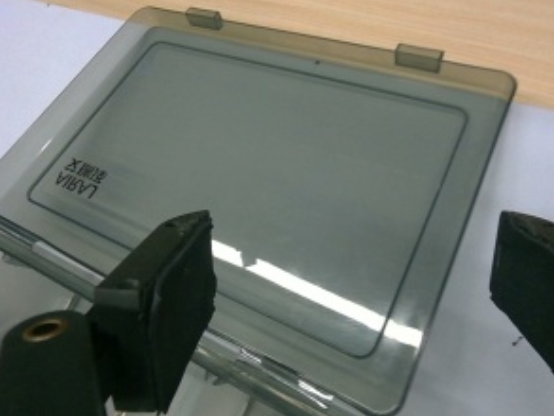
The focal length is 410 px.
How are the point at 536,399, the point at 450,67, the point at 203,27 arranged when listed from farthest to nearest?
the point at 203,27
the point at 450,67
the point at 536,399

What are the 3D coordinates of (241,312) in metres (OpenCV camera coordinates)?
(-0.013, 0.041, 0.161)

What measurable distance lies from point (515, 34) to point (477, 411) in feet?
0.568

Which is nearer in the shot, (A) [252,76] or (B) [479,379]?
(B) [479,379]

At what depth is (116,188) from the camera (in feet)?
0.647

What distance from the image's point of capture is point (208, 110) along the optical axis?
0.204 m

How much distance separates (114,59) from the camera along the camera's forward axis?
0.777 ft

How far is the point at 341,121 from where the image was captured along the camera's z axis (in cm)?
17.7

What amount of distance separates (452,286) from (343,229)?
0.046 metres

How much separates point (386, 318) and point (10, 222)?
15.8 cm

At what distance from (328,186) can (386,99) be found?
4.6 cm

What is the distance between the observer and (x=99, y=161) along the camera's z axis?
20.5cm

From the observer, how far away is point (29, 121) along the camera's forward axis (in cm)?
25.1

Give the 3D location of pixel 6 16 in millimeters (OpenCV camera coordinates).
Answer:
(-180, -129, 294)

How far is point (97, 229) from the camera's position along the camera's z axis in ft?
0.631

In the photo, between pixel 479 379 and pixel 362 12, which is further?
pixel 362 12

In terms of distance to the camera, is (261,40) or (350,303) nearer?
(350,303)

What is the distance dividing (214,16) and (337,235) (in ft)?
0.446

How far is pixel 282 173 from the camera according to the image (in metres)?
0.180

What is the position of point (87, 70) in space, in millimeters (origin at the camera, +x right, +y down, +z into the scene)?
(-103, -75, 236)

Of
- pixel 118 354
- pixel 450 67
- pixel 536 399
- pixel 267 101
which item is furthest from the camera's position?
pixel 267 101

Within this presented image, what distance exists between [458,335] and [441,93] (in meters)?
0.096

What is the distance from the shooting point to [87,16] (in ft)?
0.875
